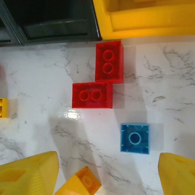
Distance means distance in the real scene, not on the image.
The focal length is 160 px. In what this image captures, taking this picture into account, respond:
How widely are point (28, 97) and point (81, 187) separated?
0.158 meters

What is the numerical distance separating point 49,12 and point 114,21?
13.6 cm

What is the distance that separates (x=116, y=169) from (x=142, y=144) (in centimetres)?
5.5

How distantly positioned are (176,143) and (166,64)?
3.68 inches

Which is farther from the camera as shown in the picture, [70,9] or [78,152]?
[70,9]

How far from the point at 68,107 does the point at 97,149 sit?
0.231ft

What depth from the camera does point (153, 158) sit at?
0.596 feet

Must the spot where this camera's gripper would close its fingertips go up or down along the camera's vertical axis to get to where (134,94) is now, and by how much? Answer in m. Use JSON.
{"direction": "up", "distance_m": 0.040}

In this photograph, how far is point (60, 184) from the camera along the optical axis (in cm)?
22.3

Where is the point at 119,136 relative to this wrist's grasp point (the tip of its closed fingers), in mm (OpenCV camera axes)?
(21, 12, 107)

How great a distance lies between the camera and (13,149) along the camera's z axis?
10.25 inches

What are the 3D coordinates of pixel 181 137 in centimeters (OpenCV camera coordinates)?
(9.4, 4.5, 17.3)

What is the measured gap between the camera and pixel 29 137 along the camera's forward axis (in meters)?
0.250

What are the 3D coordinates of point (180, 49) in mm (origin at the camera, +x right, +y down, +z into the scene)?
(99, -58, 183)

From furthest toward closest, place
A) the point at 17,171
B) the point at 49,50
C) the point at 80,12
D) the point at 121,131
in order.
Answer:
the point at 49,50, the point at 80,12, the point at 121,131, the point at 17,171

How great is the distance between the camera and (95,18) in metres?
0.177

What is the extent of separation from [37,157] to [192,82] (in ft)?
0.567

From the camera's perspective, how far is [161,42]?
0.192 m

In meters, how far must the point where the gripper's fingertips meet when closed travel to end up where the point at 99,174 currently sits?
0.127

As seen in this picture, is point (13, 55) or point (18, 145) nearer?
point (18, 145)

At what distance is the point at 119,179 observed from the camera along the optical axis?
19.4 cm

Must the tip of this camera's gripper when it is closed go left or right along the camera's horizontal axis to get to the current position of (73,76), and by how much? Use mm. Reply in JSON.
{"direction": "left", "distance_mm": 41}

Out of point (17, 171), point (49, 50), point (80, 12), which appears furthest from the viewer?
point (49, 50)

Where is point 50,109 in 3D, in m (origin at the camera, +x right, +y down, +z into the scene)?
(-0.070, 0.018, 0.242)

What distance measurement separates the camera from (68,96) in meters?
0.233

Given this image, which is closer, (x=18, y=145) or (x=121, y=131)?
(x=121, y=131)

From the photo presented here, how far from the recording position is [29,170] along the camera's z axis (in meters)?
0.070
